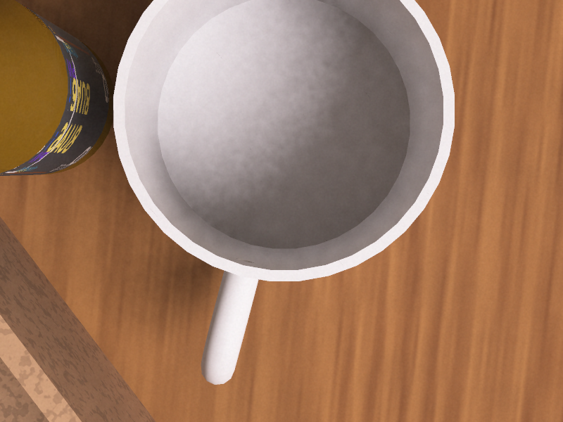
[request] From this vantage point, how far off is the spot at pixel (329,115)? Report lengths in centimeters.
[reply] 39.2 centimeters.
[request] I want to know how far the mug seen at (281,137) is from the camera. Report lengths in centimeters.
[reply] 39.2 centimeters.
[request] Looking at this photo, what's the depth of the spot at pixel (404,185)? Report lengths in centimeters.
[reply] 35.9 centimeters.
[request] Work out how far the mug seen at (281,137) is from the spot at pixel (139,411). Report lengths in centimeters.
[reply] 10.3 centimeters.
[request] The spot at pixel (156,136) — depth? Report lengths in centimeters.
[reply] 38.6 centimeters.
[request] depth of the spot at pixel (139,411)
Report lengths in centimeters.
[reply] 38.9 centimeters.
